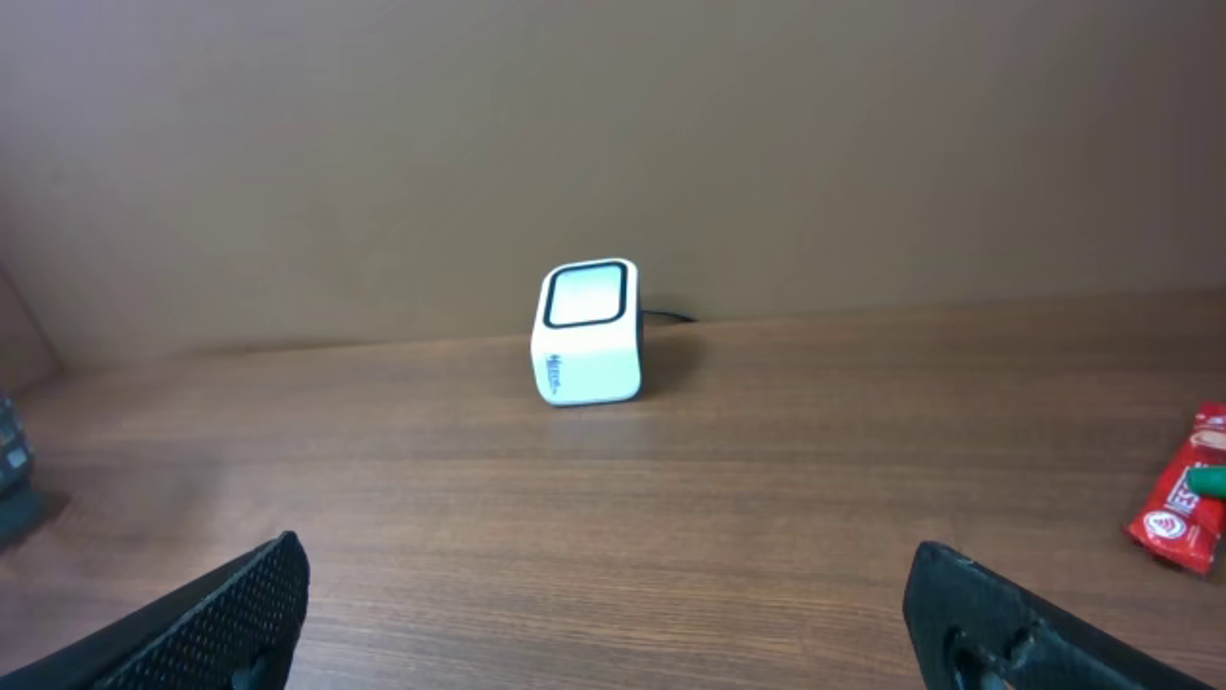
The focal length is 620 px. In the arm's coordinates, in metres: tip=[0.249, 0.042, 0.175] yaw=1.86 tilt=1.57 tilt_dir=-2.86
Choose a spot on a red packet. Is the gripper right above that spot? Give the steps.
Red packet: at (1177, 526)
Spot straight below the gripper: below the image
Gap right in the image ≈ 0.248 m
Gap up in the image ≈ 0.162 m
Image right, in the arm's axes = (cos(yaw), sin(yaw)) = (cos(1.86), sin(1.86)) = (-0.285, 0.958)
Image up, in the arm's axes = (-sin(yaw), cos(yaw)) = (-0.958, -0.285)
Move = gap right × image right + gap up × image up = 0.248 × (-0.285, 0.958) + 0.162 × (-0.958, -0.285) = (-0.226, 0.191) m
New position = tip + move = (0.249, 0.042) + (-0.226, 0.191) = (0.023, 0.233) m
Distance to move = √((-0.226)² + 0.191²) = 0.296 m
Lined up (within 0.02 m)? 0.296 ≥ 0.02, so no
